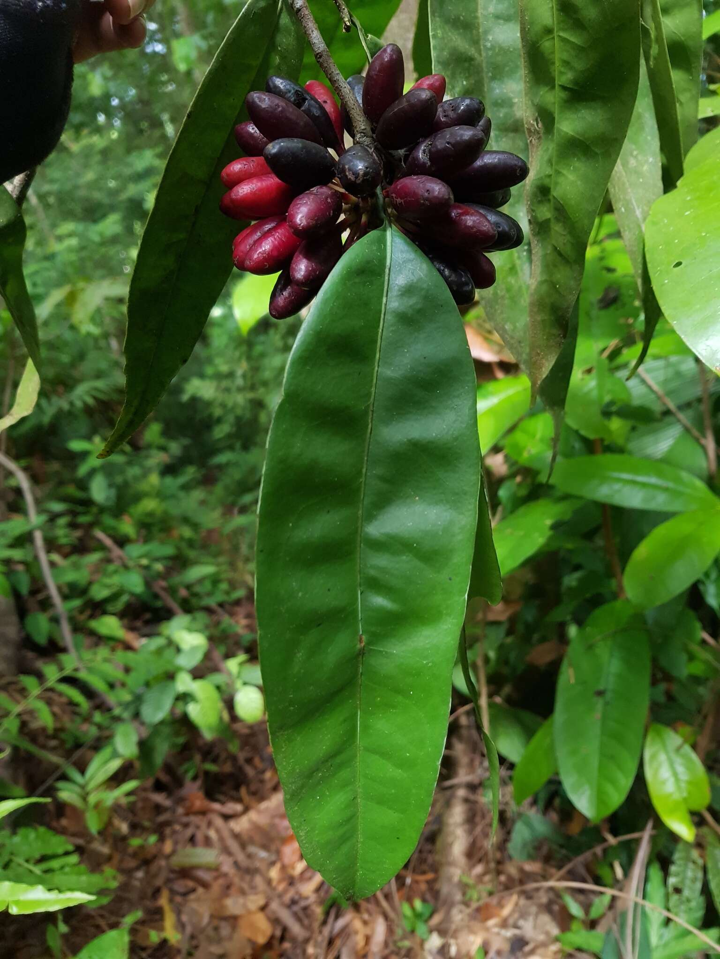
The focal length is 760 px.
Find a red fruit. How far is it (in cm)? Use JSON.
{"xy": [383, 82], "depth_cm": 27.9}
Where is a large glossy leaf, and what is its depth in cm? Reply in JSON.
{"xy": [367, 557], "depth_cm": 26.3}
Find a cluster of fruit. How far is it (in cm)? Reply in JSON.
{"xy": [349, 181], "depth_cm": 25.6}
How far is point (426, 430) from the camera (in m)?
0.264
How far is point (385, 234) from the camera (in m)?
0.269
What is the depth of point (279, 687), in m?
0.249
